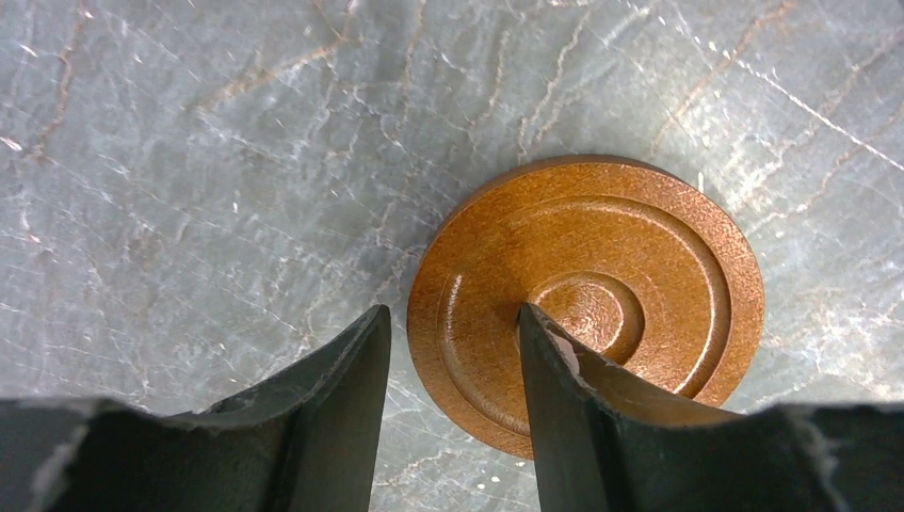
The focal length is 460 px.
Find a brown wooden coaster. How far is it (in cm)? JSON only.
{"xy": [588, 237], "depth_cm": 13.5}
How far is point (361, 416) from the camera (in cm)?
10.1
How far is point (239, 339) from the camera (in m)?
0.17
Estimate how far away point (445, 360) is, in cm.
15.3
